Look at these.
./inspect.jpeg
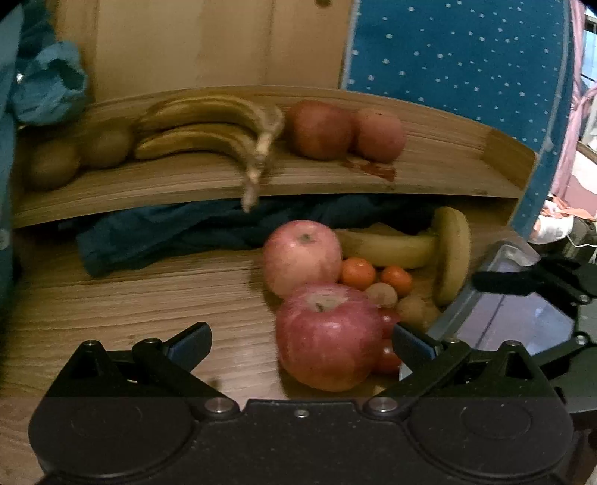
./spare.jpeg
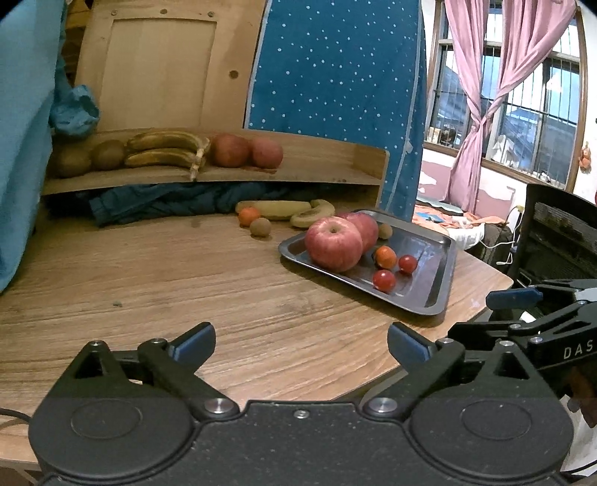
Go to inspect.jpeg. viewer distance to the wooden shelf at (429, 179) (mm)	287
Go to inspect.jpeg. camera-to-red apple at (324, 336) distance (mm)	140
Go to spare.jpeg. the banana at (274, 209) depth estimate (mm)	433
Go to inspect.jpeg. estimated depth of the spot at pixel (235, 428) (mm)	51
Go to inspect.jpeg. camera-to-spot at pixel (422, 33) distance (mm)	253
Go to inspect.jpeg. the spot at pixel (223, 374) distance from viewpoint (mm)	167
